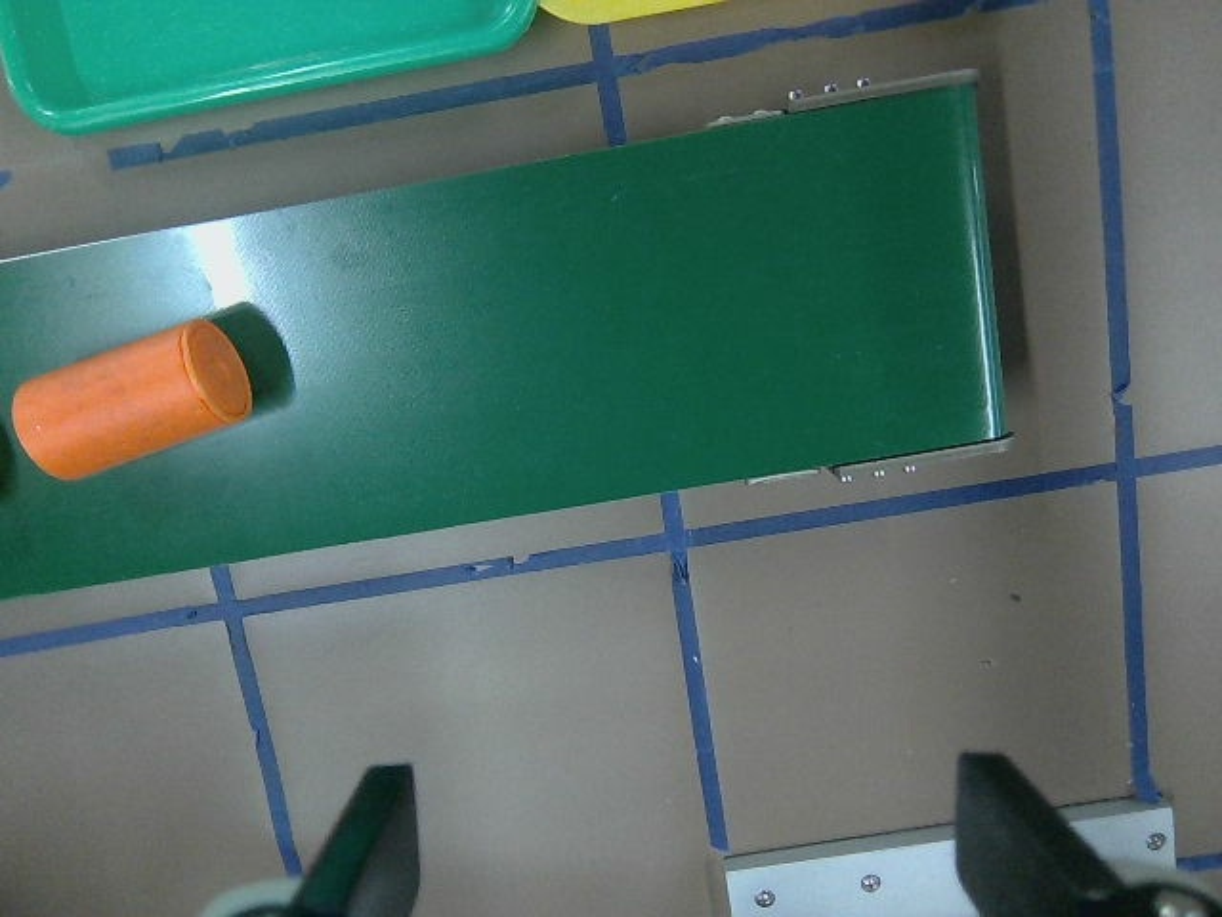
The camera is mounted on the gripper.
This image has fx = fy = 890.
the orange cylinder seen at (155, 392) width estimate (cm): 4.5
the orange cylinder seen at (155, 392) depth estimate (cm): 36.2
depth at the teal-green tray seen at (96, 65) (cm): 42.7
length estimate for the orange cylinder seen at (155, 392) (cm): 9.4
